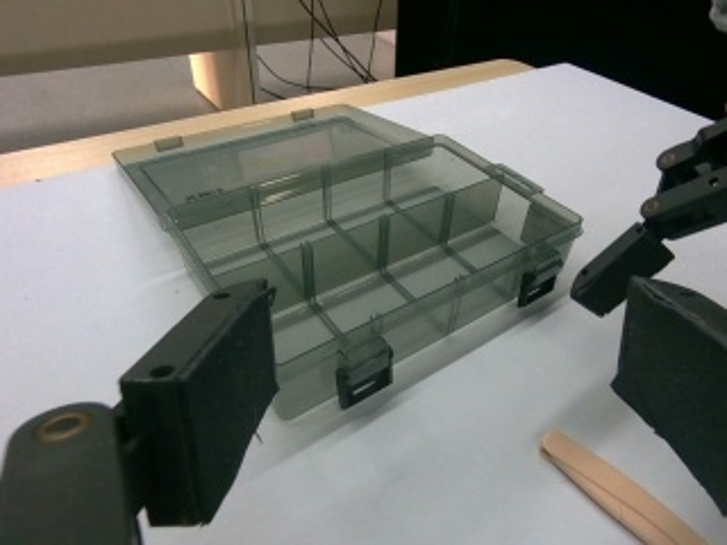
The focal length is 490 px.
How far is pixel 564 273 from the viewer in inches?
12.00

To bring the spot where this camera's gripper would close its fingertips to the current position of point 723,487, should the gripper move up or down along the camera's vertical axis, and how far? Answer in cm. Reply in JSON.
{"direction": "down", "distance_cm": 2.4}

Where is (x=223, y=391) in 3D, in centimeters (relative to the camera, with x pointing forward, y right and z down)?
(7.9, -2.1, 1.9)

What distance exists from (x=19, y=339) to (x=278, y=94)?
2.012 metres

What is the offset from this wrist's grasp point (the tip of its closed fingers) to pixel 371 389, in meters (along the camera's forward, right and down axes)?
(0.111, -0.016, 0.045)

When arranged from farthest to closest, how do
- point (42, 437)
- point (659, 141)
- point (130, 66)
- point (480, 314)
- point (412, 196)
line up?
point (130, 66), point (659, 141), point (412, 196), point (480, 314), point (42, 437)

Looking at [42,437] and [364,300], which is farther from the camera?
[364,300]

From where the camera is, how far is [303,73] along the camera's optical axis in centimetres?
224.9

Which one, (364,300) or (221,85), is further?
(221,85)

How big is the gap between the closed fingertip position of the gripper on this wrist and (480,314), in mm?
159

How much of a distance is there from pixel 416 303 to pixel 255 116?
360 millimetres

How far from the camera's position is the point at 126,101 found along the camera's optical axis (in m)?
2.062

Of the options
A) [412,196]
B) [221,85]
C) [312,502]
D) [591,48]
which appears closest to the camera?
[312,502]

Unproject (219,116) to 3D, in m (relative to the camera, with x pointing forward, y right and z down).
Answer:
(0.505, -0.142, -0.155)

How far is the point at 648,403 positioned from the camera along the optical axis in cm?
8.7

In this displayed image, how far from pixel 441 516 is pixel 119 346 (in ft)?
0.571

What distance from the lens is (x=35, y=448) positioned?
6.2 centimetres

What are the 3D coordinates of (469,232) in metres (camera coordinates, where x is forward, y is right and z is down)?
(0.328, 0.072, -0.027)

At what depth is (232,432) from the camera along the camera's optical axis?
8.2 cm

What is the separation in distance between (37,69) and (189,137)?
1285 mm

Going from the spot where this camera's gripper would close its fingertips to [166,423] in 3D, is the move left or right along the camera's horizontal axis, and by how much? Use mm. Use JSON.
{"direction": "left", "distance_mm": 46}

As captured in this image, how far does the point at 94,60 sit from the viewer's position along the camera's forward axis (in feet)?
4.751

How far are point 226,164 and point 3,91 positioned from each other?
2204mm

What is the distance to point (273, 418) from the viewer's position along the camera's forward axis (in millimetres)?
224

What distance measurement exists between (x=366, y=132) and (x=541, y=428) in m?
0.309

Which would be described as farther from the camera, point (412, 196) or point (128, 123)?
point (128, 123)

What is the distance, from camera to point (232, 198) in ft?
0.954
